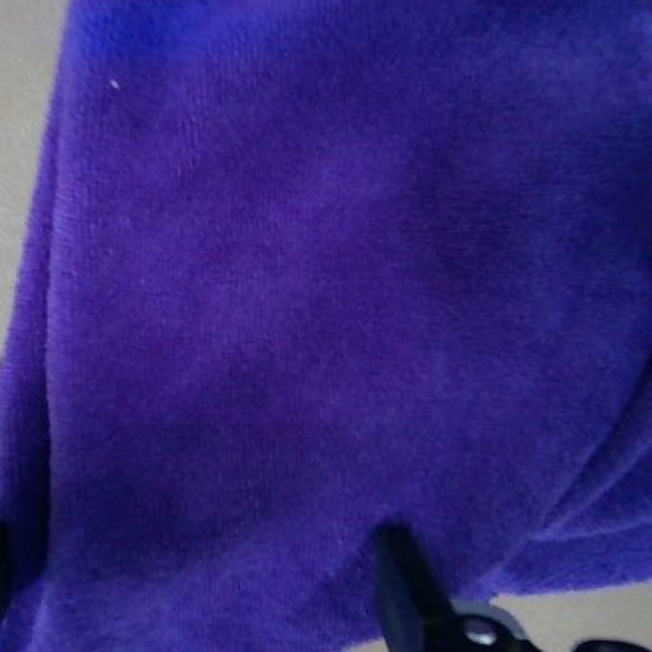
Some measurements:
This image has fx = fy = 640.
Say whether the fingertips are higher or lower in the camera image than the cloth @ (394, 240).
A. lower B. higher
A
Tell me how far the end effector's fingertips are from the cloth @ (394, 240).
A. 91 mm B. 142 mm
A
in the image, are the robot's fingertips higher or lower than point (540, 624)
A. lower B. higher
B
